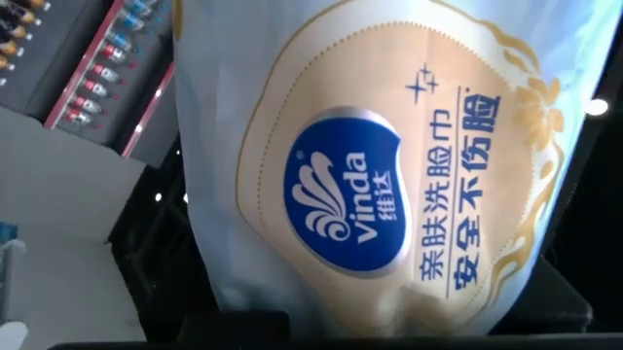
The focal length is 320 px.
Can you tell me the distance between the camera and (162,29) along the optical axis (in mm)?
1400

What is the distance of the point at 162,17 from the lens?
1388 mm
